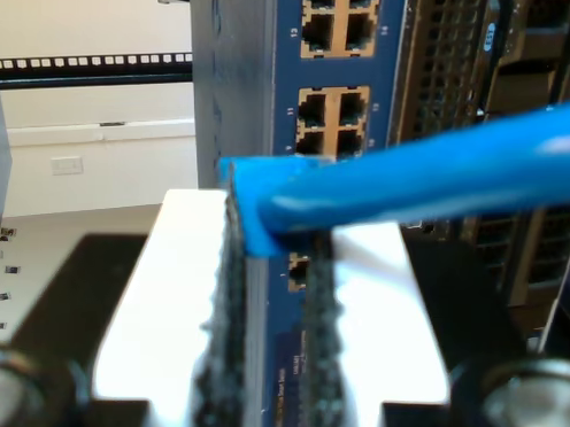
### Compute the depth of the switch ports @ column 332, row 108 in camera coordinates. Reply in plain English.
Around 0.25m.

### Estimate the distance that separates the spot at pixel column 485, row 40 and the switch ports @ column 332, row 108. Reply in plain English.
I get 0.06m.

### does the spot at pixel column 156, row 35 sit further than 1m away from the lens
True or false?
True

### Estimate the true distance between the spot at pixel column 160, row 133 and the spot at pixel column 87, row 41. Reply in plain English.
Somewhere around 0.53m.

### From the camera's point of view, which is nearer: the spot at pixel column 485, row 40 or the spot at pixel column 178, row 103? Reply in plain English.
That would be the spot at pixel column 485, row 40.

### Estimate how far from the lens the spot at pixel column 18, row 245 is. Reply in plain English.
The camera is 3.31m from the spot at pixel column 18, row 245.

### What's the 3D distance the spot at pixel column 97, row 222 to the spot at pixel column 178, row 103? Reply in plain English.
Looks like 0.70m.

